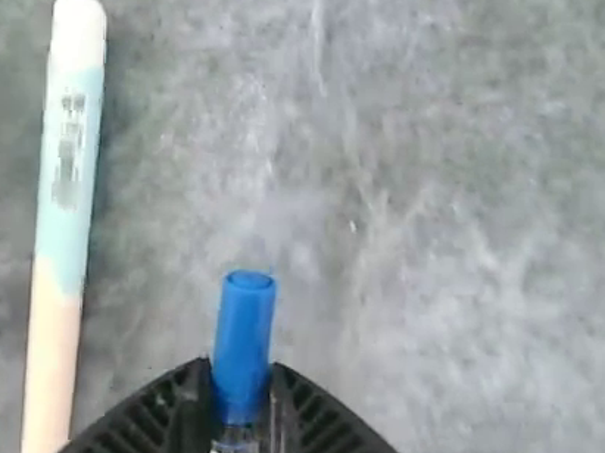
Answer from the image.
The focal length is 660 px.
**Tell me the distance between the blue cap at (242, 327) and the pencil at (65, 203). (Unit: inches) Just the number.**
2.4

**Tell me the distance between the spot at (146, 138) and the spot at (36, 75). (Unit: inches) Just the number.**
1.2

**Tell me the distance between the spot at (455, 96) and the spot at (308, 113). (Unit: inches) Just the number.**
1.4

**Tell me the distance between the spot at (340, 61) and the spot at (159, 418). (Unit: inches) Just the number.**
3.7

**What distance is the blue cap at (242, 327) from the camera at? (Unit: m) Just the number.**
0.122

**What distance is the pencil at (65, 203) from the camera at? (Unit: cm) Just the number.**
15.6

